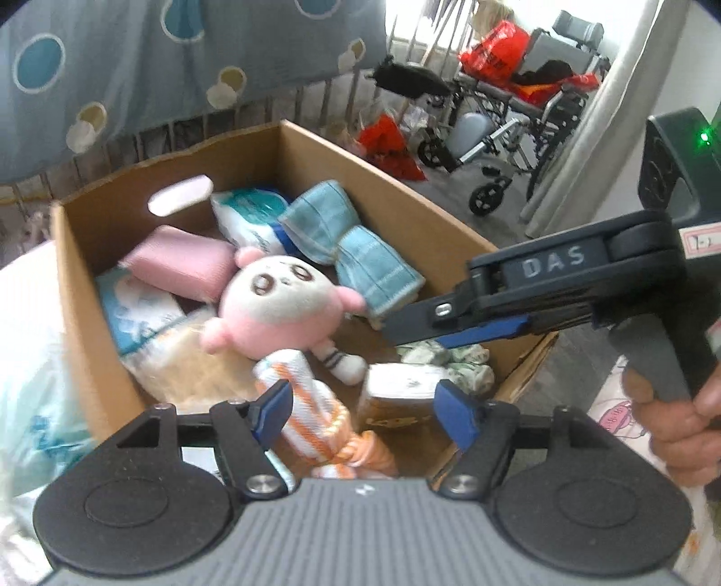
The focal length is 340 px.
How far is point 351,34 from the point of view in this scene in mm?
1132

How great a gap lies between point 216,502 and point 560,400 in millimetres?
1135

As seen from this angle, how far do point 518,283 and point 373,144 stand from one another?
1482 mm

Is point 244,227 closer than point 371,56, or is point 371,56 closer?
point 244,227

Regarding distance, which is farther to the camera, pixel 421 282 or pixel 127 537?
pixel 421 282

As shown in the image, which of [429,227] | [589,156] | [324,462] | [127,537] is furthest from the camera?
[589,156]

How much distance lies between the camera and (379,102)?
5.014 ft

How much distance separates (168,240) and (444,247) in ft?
0.884

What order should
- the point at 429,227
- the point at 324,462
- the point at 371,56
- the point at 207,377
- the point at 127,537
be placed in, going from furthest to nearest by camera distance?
the point at 371,56
the point at 429,227
the point at 207,377
the point at 324,462
the point at 127,537

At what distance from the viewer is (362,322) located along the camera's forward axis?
31.9 centimetres

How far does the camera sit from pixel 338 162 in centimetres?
32.1

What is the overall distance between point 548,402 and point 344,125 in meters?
1.464

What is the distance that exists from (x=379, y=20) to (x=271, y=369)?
1.664 metres

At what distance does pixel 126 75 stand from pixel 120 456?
1352mm

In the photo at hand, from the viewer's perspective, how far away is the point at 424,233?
0.285 metres

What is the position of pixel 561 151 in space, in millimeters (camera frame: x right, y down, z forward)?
(874, -693, 1189)

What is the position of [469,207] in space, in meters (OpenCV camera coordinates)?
(0.469, -0.447, 1.399)

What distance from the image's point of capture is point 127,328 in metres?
0.250

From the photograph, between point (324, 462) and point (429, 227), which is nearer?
point (324, 462)

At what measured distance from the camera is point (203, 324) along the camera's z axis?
0.839ft

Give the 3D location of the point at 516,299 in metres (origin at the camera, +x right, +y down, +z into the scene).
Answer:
(0.054, -0.003, 0.112)

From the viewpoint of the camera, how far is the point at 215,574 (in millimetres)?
36

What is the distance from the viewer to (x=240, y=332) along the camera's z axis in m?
0.237
